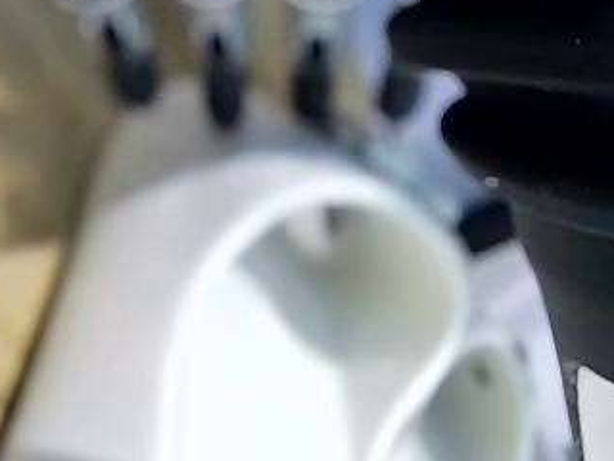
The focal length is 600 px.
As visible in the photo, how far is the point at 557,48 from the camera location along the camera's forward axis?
0.058m

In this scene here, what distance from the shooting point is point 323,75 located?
0.505ft

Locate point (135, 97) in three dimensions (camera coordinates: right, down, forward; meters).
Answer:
(-0.043, -0.034, 0.151)

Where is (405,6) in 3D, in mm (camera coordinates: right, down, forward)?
(12, -27, 73)

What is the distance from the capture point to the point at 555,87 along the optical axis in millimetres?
61

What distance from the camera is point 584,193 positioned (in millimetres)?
63

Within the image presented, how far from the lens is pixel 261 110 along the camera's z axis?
19.3 centimetres

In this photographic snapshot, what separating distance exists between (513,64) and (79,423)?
11.5 cm

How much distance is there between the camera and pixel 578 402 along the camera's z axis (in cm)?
8.9

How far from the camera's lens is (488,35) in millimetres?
63

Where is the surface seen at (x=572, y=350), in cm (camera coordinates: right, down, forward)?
(3.7, 1.7, 8.4)

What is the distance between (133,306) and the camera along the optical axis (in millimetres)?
147

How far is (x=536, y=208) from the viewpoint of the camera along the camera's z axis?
2.75 inches
